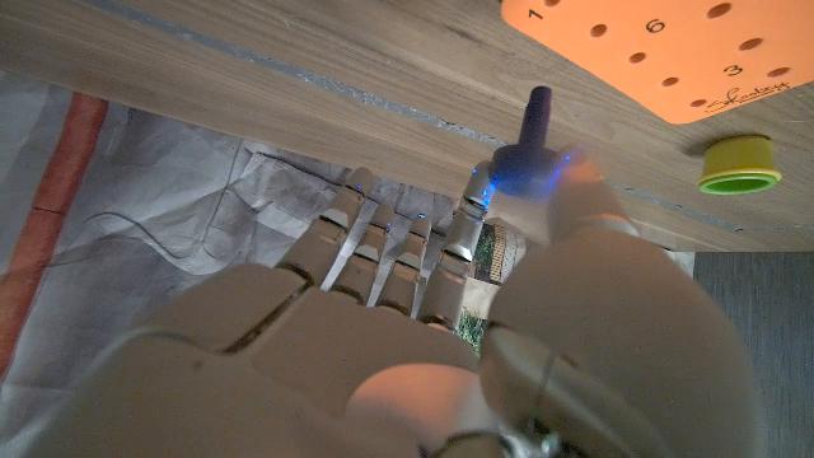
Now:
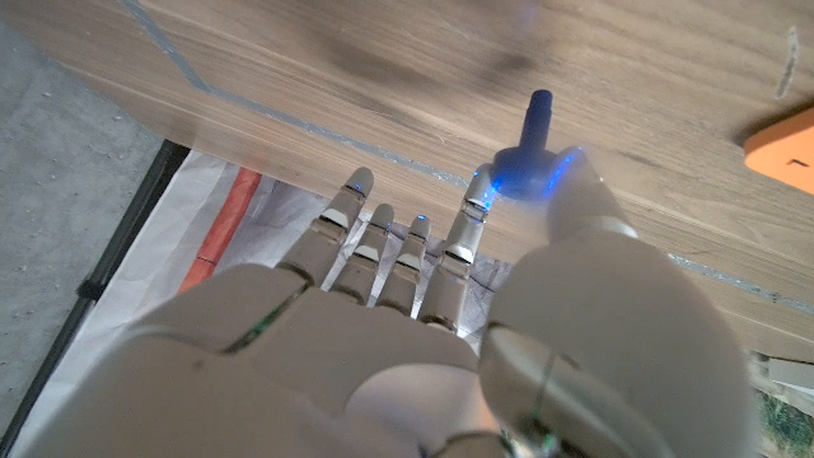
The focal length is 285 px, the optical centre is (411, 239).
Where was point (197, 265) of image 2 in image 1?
[36, 217]
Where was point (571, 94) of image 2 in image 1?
out of view
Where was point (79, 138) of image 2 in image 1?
out of view
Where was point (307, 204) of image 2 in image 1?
[179, 135]
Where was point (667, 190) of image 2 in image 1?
[496, 71]
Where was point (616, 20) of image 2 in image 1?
out of view
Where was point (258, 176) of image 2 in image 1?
[104, 103]
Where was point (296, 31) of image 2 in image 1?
out of view
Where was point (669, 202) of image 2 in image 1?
[503, 87]
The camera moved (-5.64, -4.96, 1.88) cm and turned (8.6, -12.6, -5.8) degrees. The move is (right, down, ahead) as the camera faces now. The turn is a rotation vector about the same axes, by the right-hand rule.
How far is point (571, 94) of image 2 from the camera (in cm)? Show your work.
Same point in image 1: out of view, so can't triangulate
Depth ≈ 16.1 cm
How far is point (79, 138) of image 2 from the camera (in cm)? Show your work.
Same point in image 1: out of view, so can't triangulate
Depth ≈ 39.7 cm
